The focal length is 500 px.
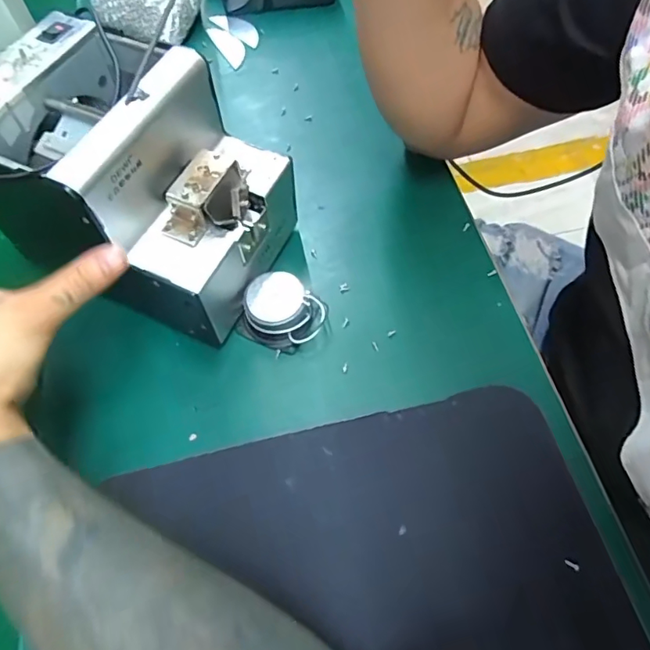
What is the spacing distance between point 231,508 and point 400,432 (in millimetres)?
115

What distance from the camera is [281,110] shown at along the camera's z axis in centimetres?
47.8

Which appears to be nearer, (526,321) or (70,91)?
(70,91)

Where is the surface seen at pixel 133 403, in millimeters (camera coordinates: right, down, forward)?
(-133, 53, 351)

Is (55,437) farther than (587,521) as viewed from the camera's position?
Yes

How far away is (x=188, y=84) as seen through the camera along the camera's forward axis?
296 mm

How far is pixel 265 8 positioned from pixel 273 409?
48.1cm

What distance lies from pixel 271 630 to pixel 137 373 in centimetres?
20.5

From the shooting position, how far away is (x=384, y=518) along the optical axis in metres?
0.313

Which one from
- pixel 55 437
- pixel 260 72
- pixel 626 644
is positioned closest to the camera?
pixel 626 644

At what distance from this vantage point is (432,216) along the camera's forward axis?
41.3 centimetres

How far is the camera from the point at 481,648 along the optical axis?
273 millimetres

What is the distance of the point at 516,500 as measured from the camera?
0.316 m

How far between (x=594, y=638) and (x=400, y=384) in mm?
164

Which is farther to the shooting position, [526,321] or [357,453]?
[526,321]

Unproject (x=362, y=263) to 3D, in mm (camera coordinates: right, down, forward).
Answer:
(30, -49, 396)

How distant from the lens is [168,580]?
0.713 feet

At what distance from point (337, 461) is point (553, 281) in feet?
1.072

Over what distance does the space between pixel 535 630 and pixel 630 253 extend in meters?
0.217

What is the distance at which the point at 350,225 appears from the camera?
0.414 m

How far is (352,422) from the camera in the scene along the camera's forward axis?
33.5 cm

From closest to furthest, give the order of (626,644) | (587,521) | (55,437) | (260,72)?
(626,644) → (587,521) → (55,437) → (260,72)

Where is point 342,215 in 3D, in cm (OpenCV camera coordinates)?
(1.5, -9.4, 42.0)
